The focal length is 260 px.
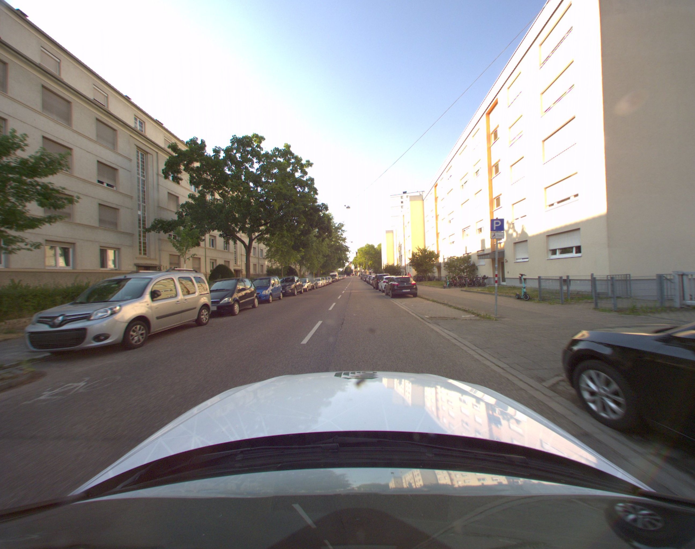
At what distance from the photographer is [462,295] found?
16.4 metres

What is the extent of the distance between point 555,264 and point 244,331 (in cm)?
1627

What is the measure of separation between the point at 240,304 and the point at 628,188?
17462 millimetres

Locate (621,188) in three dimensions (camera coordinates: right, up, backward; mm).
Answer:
(11650, 3633, -11260)

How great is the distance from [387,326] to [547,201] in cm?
1395

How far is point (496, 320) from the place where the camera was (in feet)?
25.5

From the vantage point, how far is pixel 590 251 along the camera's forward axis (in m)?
12.2

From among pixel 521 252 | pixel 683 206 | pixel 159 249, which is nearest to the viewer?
pixel 683 206

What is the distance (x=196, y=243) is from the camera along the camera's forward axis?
628 inches

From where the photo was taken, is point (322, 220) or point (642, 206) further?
point (322, 220)

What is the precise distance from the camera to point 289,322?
858 cm

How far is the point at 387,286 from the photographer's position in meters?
19.6

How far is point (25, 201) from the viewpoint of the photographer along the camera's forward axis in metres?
7.78

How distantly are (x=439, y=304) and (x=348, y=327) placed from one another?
6.57m

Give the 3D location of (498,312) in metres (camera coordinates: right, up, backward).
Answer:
(5.11, -1.37, -9.09)

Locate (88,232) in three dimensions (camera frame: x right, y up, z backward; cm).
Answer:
(-1783, 270, -1756)

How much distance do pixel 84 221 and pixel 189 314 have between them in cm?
1689

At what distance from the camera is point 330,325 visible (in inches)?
319

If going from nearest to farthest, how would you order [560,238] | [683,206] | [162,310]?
[162,310]
[683,206]
[560,238]

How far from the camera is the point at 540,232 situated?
15.7 m

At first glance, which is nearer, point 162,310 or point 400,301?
point 162,310

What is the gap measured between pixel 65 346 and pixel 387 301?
12832 millimetres

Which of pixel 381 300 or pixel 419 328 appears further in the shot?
pixel 381 300
